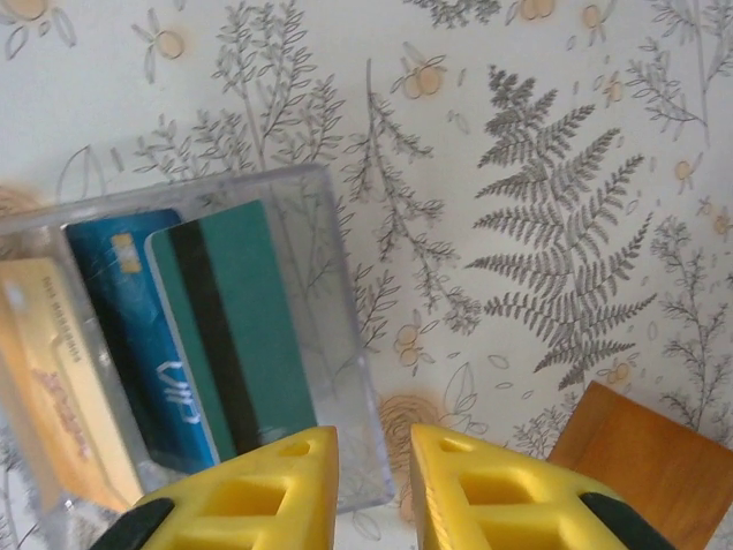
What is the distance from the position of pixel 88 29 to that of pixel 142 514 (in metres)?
0.152

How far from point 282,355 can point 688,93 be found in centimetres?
22.3

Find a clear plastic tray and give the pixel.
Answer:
[334, 344]

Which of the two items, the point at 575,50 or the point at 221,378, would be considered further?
the point at 575,50

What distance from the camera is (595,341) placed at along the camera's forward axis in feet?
0.744

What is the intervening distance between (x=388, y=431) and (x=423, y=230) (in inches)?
3.65

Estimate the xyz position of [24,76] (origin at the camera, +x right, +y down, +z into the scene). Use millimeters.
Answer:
(-108, -63, 142)

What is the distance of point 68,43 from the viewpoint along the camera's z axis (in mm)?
143

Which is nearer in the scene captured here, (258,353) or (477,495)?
(477,495)

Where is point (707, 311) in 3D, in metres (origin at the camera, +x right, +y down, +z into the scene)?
(0.188, 0.020, 0.244)

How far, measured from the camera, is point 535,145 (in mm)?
195

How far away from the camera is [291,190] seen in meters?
0.171

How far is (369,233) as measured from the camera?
18.3 centimetres

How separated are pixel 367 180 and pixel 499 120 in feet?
0.206

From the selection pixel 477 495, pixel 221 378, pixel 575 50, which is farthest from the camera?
pixel 575 50

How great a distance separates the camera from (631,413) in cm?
21.9

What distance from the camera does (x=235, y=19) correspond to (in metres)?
0.154

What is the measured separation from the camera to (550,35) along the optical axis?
186mm
